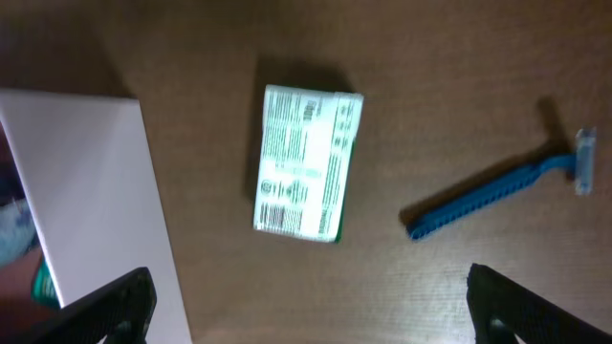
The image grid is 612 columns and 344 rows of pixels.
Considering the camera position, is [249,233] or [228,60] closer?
[228,60]

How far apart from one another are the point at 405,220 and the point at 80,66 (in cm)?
24.6

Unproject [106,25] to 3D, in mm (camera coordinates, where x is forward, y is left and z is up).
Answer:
(205, 131, 97)

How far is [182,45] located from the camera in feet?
0.665

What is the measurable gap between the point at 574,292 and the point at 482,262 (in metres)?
0.064

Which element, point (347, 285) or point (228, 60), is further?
point (347, 285)

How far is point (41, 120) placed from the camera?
0.137 m

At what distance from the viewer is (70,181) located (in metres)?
0.148

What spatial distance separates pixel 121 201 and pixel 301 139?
11.2cm

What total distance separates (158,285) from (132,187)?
0.225 ft

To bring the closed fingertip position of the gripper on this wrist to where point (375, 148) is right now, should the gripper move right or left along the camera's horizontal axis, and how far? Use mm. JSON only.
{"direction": "right", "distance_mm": 47}

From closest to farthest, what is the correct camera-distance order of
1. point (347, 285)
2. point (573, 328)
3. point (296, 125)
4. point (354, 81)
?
point (573, 328) → point (296, 125) → point (354, 81) → point (347, 285)

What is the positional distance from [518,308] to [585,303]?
0.208m

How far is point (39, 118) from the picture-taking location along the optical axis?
0.136m

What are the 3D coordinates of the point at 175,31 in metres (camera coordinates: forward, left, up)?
(0.201, 0.083, 0.092)

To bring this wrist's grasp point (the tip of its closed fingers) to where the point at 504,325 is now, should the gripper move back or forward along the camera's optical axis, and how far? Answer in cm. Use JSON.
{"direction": "back", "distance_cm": 2.2}

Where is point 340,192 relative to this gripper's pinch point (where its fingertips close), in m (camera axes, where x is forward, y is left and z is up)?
(0.086, -0.022, 0.023)

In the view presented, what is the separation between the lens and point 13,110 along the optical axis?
4.95 inches

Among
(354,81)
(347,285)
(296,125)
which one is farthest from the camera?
(347,285)

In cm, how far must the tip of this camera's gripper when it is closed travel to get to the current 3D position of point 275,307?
15.2

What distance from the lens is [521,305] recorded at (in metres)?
0.070

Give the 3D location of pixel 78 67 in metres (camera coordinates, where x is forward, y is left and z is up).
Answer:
(0.211, 0.154, 0.072)

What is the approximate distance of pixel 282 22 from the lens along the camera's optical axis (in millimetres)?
195

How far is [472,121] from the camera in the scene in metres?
0.195

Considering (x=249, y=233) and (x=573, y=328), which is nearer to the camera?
(x=573, y=328)

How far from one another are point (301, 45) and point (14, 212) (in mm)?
209

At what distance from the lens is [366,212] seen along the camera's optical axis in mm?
211
